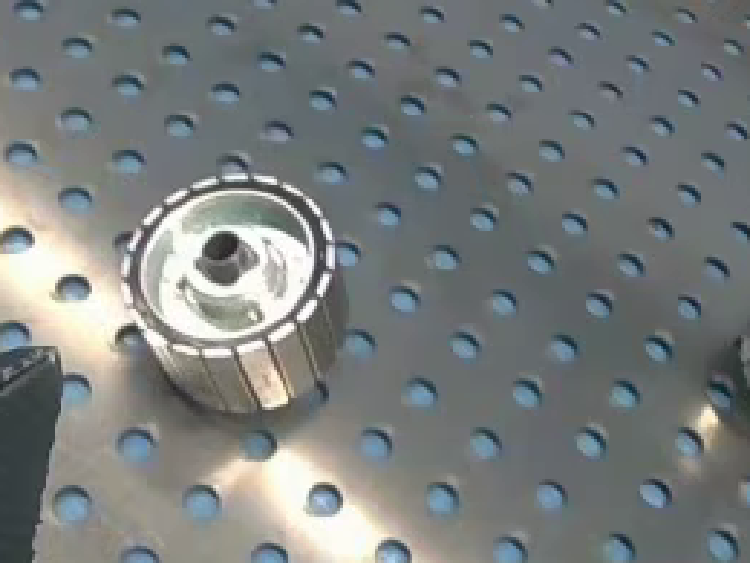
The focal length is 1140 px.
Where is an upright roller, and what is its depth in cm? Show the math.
Position in the image: (232, 293)
Endpoints: (225, 177), (237, 414)
Size in pixels = √((237 - 225)² + (414 - 177)²) = 237 px
True size ≈ 4.4 cm
Distance from the camera = focal length × true size / size in pixels = 1140 × 4.4 / 237 = 21.2 cm
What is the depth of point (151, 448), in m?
0.208
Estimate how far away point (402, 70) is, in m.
0.281
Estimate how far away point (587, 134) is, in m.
0.284
